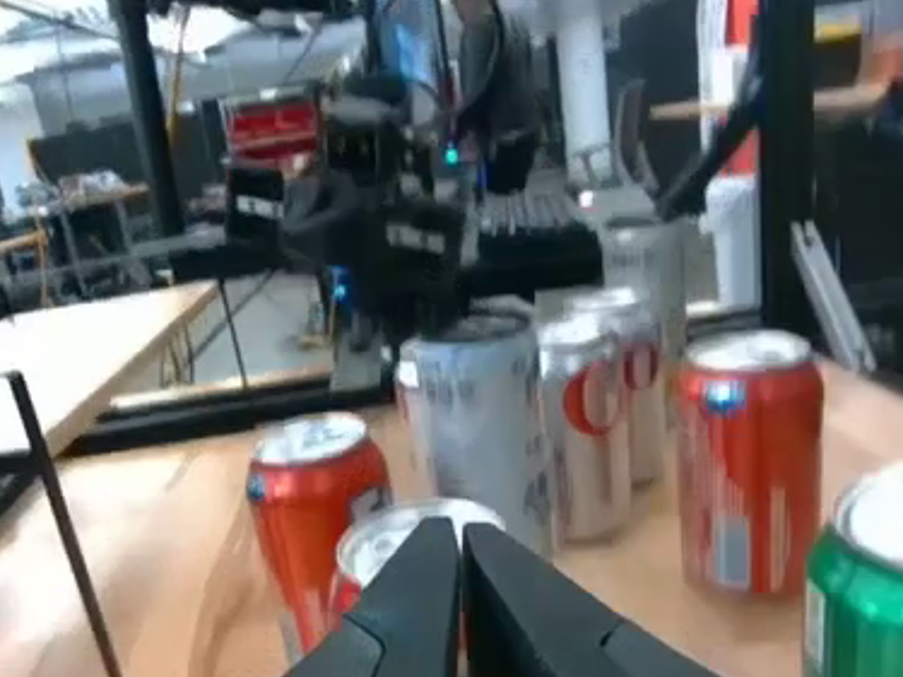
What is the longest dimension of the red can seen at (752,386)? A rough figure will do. The real-world length of the red can seen at (752,386) comes to approximately 126 mm.
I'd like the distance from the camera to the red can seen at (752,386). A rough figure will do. The red can seen at (752,386) has a depth from the camera of 346 mm.
